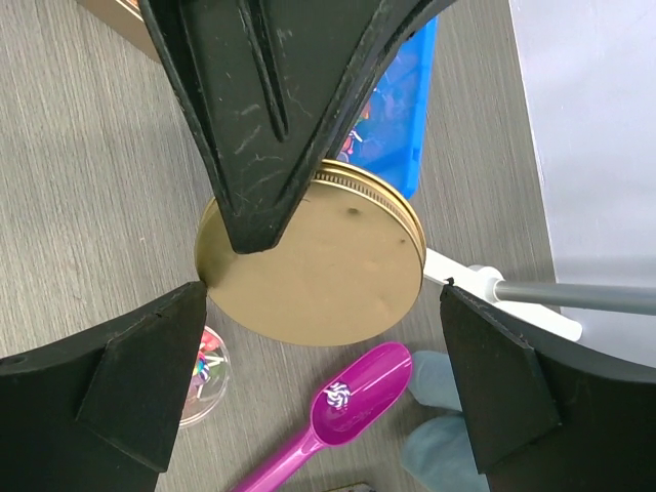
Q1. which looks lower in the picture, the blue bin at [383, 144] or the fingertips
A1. The fingertips

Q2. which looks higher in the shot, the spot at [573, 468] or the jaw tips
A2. The jaw tips

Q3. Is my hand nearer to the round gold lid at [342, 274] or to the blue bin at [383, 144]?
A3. The round gold lid

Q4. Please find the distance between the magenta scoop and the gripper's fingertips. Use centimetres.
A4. ~30.0 cm

